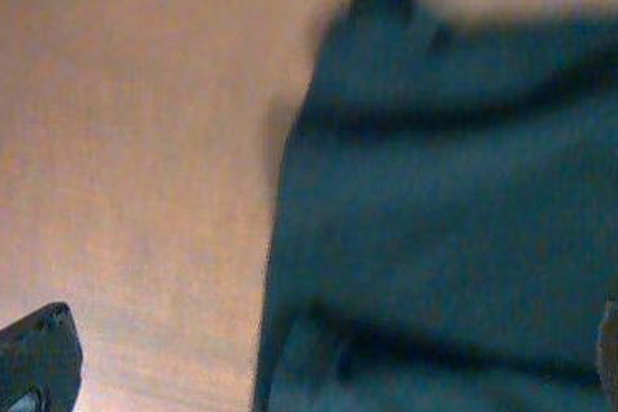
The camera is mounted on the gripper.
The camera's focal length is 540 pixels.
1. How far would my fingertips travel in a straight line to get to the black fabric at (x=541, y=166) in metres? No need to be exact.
Distance is 0.22 m.
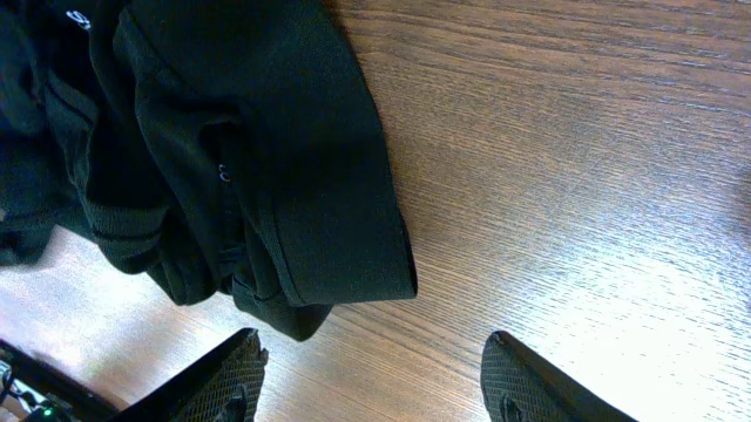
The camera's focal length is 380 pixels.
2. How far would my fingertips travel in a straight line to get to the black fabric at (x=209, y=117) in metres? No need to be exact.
Distance is 0.15 m.
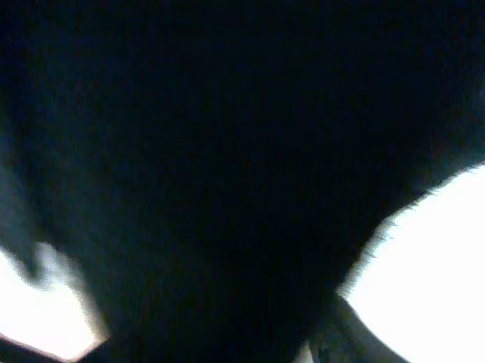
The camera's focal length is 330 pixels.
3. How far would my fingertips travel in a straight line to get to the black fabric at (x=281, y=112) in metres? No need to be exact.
Distance is 0.06 m.
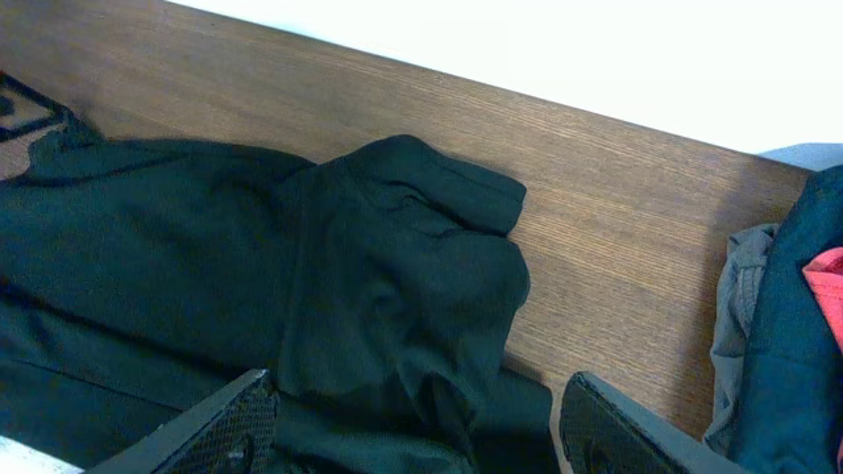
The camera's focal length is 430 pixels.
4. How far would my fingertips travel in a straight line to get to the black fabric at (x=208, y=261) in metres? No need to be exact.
Distance is 0.35 m.
